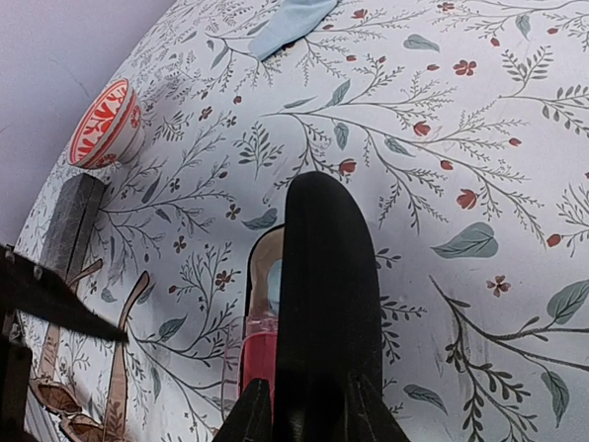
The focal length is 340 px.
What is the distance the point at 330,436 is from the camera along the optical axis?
0.08 meters

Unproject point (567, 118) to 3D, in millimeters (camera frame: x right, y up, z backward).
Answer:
(161, 60, -147)

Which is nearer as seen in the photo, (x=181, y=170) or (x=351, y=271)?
(x=351, y=271)

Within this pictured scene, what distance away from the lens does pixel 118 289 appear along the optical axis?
0.904 ft

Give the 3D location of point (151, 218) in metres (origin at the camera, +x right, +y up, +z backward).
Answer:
(-0.130, 0.002, -0.288)

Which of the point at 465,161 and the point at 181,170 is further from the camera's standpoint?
the point at 181,170

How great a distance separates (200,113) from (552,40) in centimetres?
31.7

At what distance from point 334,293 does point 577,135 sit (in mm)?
170

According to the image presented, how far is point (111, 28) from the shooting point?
0.56 m

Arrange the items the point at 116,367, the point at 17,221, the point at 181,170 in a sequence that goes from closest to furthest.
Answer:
1. the point at 116,367
2. the point at 181,170
3. the point at 17,221

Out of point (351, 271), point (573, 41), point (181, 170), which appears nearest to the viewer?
point (351, 271)

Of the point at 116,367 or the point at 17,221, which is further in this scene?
the point at 17,221

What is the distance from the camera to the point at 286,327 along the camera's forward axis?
9.5 centimetres

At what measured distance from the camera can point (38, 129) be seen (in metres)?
0.53

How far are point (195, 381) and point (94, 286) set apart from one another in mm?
174

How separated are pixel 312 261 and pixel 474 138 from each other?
13.6cm

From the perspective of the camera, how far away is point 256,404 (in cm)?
7.6

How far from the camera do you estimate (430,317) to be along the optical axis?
0.495 feet

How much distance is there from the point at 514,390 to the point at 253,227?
0.18 m

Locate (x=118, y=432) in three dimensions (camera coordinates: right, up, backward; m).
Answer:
(-0.139, -0.165, -0.203)

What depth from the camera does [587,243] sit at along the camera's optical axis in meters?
0.12

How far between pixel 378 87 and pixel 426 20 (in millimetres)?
84

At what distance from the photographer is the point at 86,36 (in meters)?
0.52
